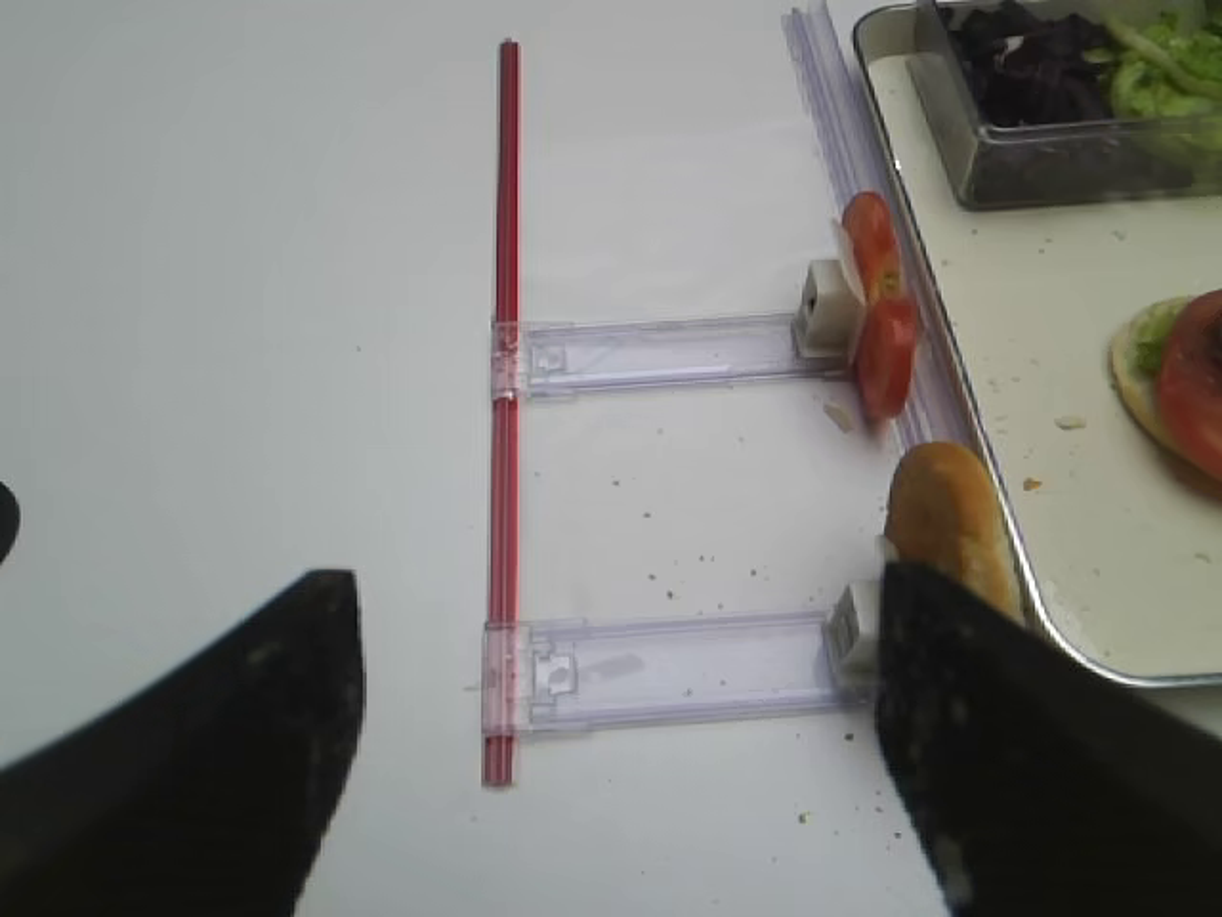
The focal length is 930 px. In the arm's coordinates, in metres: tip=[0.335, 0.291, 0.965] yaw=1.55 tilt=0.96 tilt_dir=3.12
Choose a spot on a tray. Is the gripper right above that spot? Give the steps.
Tray: at (1117, 545)
Spot straight below the gripper: (611, 869)
Offset right in the image ≈ 0.188 m
Offset up in the image ≈ 0.107 m
Image right, in the arm's axes = (cos(yaw), sin(yaw)) = (cos(1.55), sin(1.55)) = (0.021, 1.000)
Image up, in the arm's axes = (-sin(yaw), cos(yaw)) = (-1.000, 0.021)
Move = offset right · image right + offset up · image up = 0.188 · (0.021, 1.000) + 0.107 · (-1.000, 0.021) = (-0.103, 0.190) m
Target = tip + move = (0.335, 0.291) + (-0.103, 0.190) = (0.232, 0.481) m
Length of the move = √((-0.103)² + 0.190²) = 0.216 m
Lined up (within 0.02 m)? 0.216 ≥ 0.02, so no
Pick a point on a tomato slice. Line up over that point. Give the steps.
Tomato slice: at (1190, 377)
Spot straight below the gripper: (611, 869)
Offset right in the image ≈ 0.219 m
Offset up in the image ≈ 0.163 m
Image right, in the arm's axes = (cos(yaw), sin(yaw)) = (cos(1.55), sin(1.55)) = (0.021, 1.000)
Image up, in the arm's axes = (-sin(yaw), cos(yaw)) = (-1.000, 0.021)
Move = offset right · image right + offset up · image up = 0.219 · (0.021, 1.000) + 0.163 · (-1.000, 0.021) = (-0.158, 0.222) m
Target = tip + move = (0.335, 0.291) + (-0.158, 0.222) = (0.177, 0.513) m
Length of the move = √((-0.158)² + 0.222²) = 0.272 m
Lined up before the move (within 0.02 m)? 0.272 ≥ 0.02, so no
